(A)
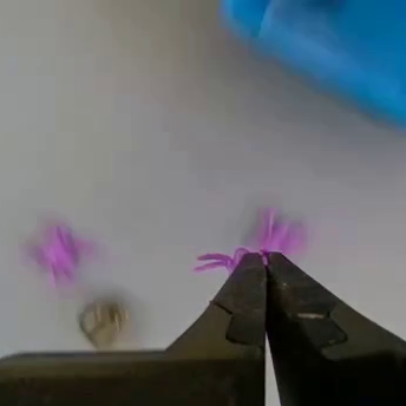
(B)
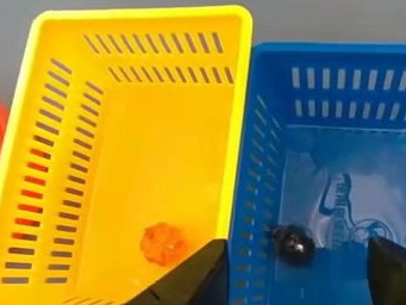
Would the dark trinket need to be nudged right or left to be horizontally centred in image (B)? left
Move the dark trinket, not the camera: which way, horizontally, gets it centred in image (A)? right
